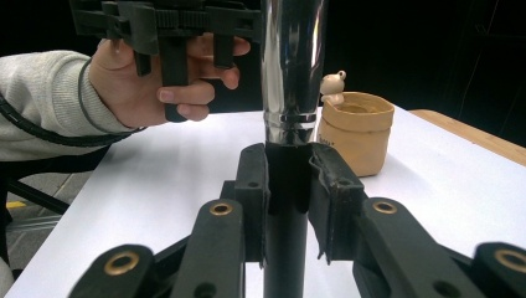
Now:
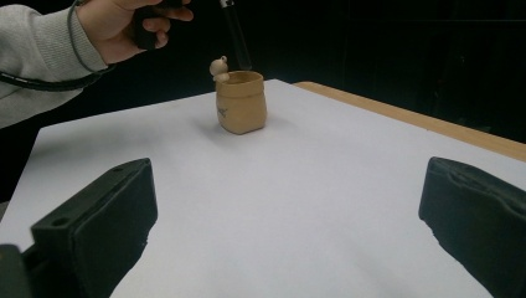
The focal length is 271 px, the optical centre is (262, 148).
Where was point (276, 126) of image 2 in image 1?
[394, 176]
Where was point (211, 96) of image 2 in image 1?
hidden
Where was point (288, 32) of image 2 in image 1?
[403, 45]
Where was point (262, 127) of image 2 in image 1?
[375, 175]
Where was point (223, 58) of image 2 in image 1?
[341, 74]
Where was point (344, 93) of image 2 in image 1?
[489, 137]
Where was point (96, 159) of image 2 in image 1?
[164, 175]
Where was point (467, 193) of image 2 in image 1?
on the gripper
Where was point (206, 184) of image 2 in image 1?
hidden
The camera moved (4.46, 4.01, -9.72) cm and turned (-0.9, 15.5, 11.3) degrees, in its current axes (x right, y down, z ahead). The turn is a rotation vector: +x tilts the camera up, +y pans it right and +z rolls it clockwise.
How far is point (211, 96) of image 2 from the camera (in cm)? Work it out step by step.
In image 1: hidden, so can't triangulate
Estimated depth ≈ 59.0 cm
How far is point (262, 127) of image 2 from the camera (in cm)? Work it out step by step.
In image 1: (375, 175)
Lens distortion: small
With the camera's turn undone = (375, 175) rotated by (0.9, -15.5, -11.3) degrees = (299, 155)
Disparity in x = 299 - 262 = 37 px
Pixels from centre = 299 - 262 = 37 px
Depth = (focal length · move right - pixels from centre · move ahead) / disparity = (271 · 4.46 - 37 · (-9.72)) / 37 = (1208.66 - (-359.64)) / 37 = 1568.3 / 37 = 42.4 cm
